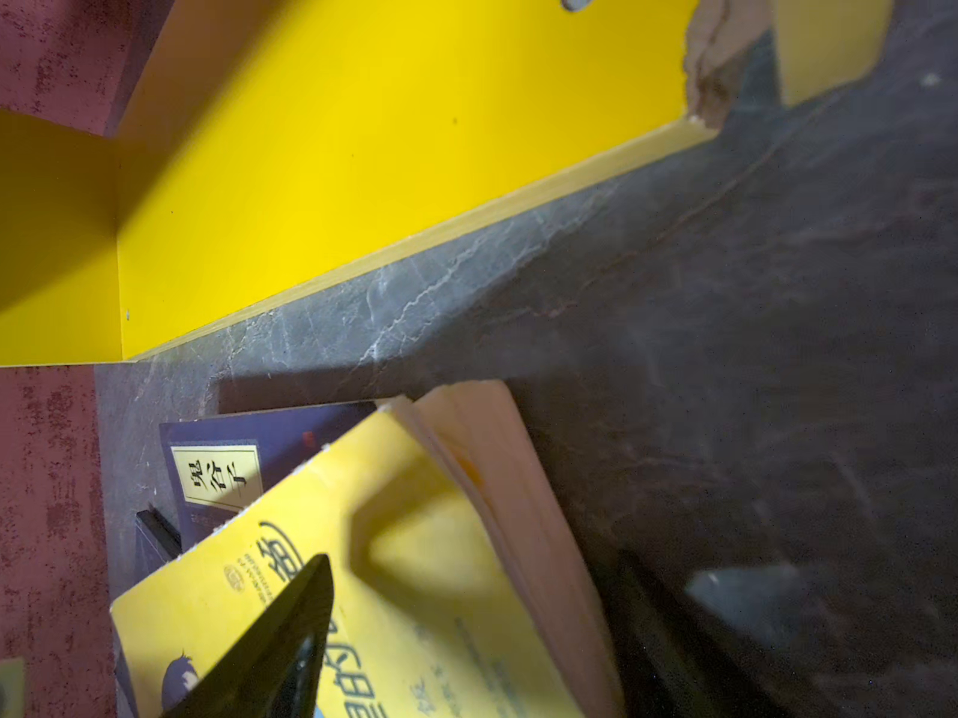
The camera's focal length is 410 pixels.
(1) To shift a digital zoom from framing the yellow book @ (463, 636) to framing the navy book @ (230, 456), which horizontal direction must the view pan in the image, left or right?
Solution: Left.
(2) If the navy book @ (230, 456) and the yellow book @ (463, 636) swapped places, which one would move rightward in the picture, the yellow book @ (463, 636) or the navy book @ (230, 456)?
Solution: The navy book.
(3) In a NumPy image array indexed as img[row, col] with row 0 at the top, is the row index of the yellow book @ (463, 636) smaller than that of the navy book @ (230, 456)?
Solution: No.
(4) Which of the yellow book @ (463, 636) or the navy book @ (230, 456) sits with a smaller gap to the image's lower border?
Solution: The yellow book.
